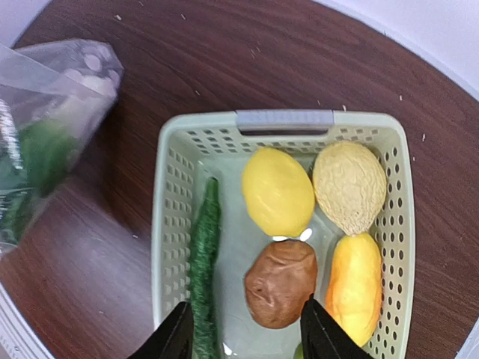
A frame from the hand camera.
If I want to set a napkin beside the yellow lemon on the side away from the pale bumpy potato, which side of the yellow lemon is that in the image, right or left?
left
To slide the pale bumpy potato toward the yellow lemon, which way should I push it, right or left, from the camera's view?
left
